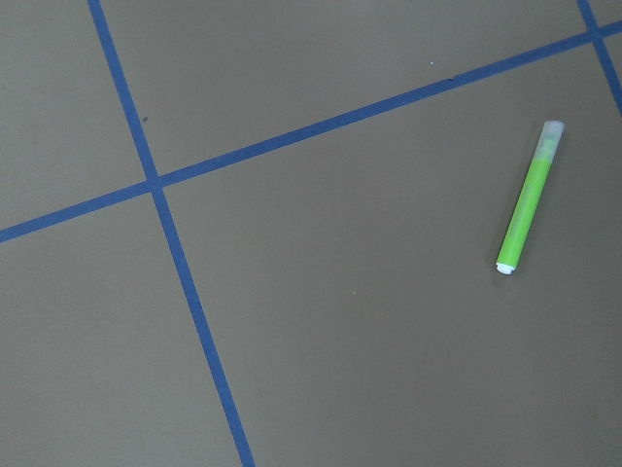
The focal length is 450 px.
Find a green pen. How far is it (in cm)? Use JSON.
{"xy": [517, 233], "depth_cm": 37.0}
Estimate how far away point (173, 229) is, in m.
0.380
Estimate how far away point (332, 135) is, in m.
0.385
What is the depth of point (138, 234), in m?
0.379
